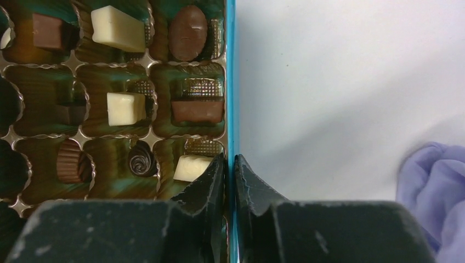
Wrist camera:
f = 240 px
From the camera's view, which way would the white block at (118, 29) have to be slid to move it away from the gripper, left or right?
Options: left | right
Answer: left
If this photo were cut into a left photo and a right photo, which one, right or left, would the white block at (118, 29) mostly fit into?
Options: left | right
Answer: left
